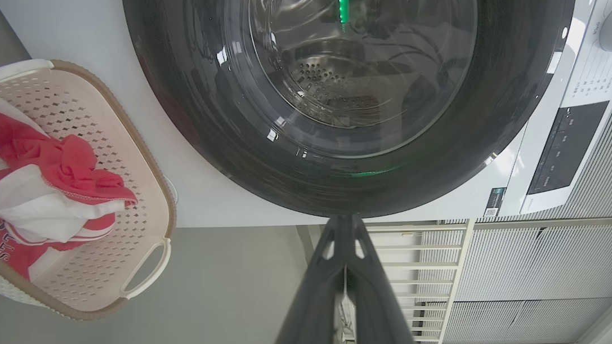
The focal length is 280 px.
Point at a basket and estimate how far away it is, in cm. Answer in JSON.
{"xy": [152, 206], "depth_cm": 45.8}
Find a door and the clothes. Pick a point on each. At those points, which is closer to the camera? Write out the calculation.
Door: pixel (491, 121), depth ≈ 35.2 cm
Clothes: pixel (62, 166), depth ≈ 26.2 cm
Depths: 26.2 < 35.2
Answer: clothes
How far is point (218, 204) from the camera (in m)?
0.508
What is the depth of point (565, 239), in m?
1.723
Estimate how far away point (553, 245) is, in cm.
176.1
